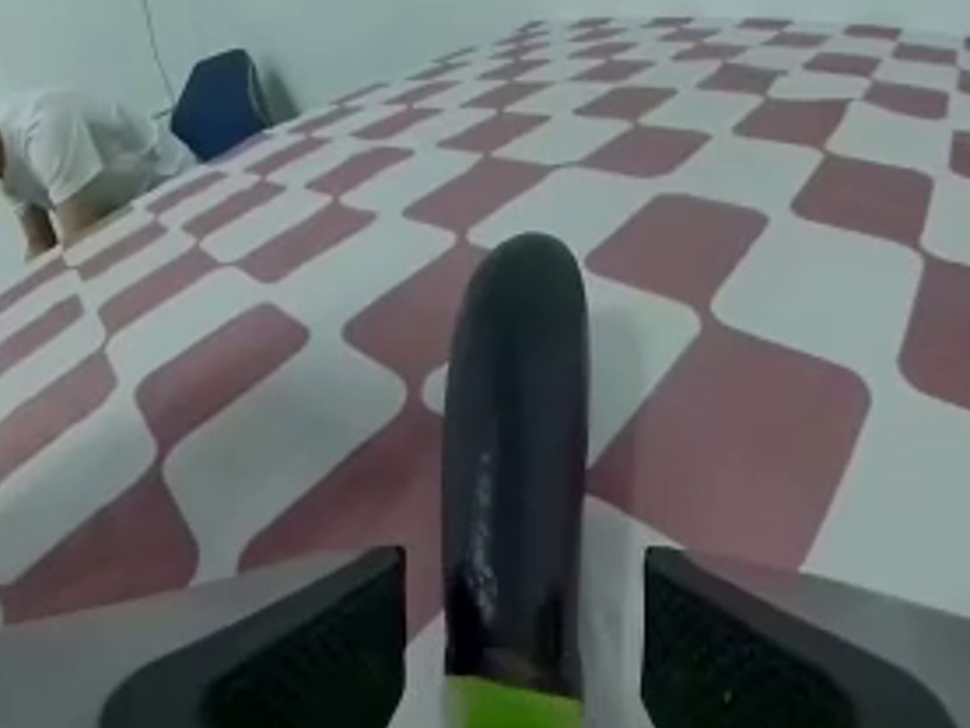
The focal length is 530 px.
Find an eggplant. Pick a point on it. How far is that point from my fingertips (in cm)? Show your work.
Where the fingertips would meet: at (491, 538), depth: about 10.7 cm
Eggplant: at (513, 442), depth: about 11.6 cm
Ahead = object depth - fingertip depth = 11.6 - 10.7 = 0.9 cm
Right of the fingertips: about 0.4 cm
Down from the fingertips: about -1.9 cm
Total distance = sqrt(ahead^2 + right^2 + down^2) = sqrt(0.9^2 + 0.4^2 + (-1.9)^2) = 2.1 cm
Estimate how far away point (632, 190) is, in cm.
28.8
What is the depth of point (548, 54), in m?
0.630
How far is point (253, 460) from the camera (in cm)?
17.6
